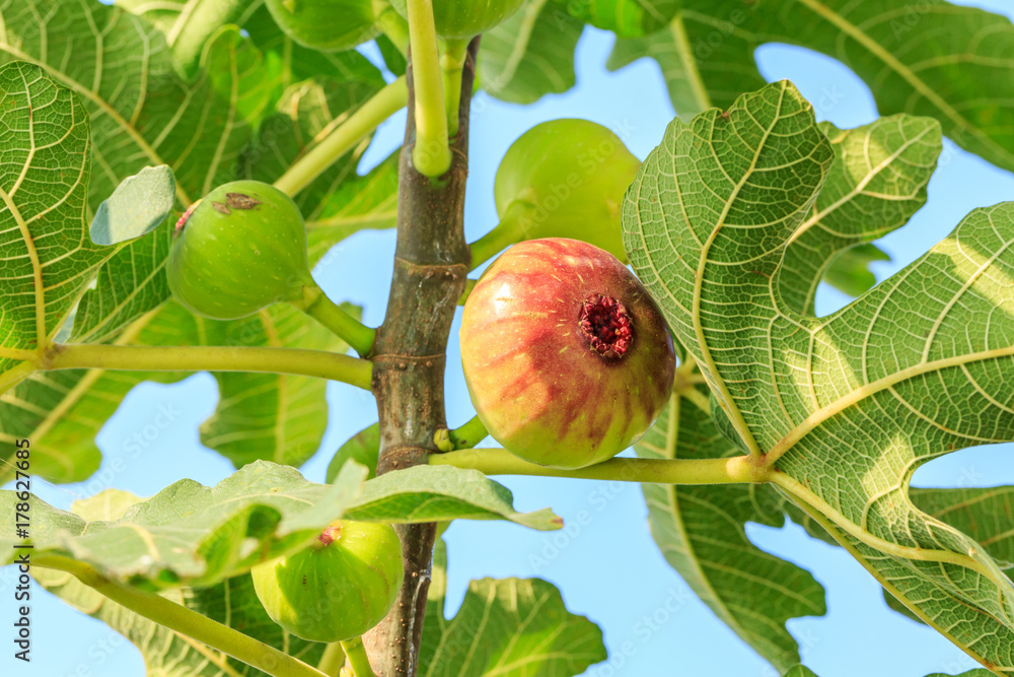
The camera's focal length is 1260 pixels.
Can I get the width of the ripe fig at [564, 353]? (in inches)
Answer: 1.9 in
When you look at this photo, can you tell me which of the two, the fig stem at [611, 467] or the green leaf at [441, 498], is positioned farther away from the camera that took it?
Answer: the fig stem
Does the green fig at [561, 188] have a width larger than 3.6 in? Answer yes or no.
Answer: no
